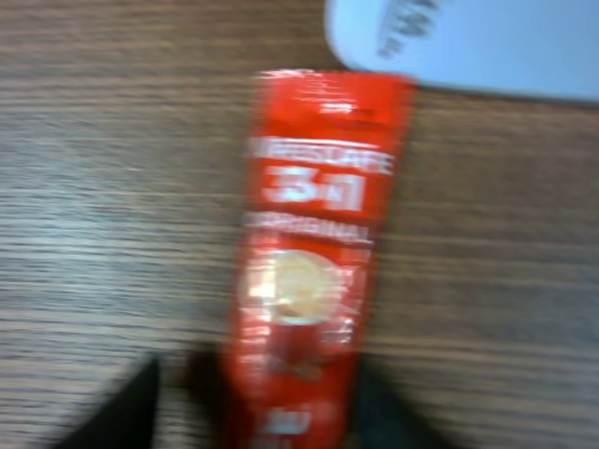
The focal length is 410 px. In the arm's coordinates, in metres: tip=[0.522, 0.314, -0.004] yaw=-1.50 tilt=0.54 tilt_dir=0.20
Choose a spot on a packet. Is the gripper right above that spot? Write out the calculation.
Packet: at (328, 129)
Spot straight below the gripper: (256, 371)
Offset right in the picture ≈ 0.017 m
Offset up in the picture ≈ 0.058 m
Picture right, in the arm's axes = (cos(yaw), sin(yaw)) = (cos(-1.50), sin(-1.50)) = (0.071, -0.997)
Picture up, in the arm's axes = (-sin(yaw), cos(yaw)) = (0.997, 0.071)
Move = offset right · picture right + offset up · picture up = 0.017 · (0.071, -0.997) + 0.058 · (0.997, 0.071) = (0.059, -0.013) m
Target = tip + move = (0.522, 0.314) + (0.059, -0.013) = (0.581, 0.301) m
Length of the move = √(0.059² + (-0.013)²) = 0.060 m
Lined up (within 0.02 m)? 0.060 ≥ 0.02, so no
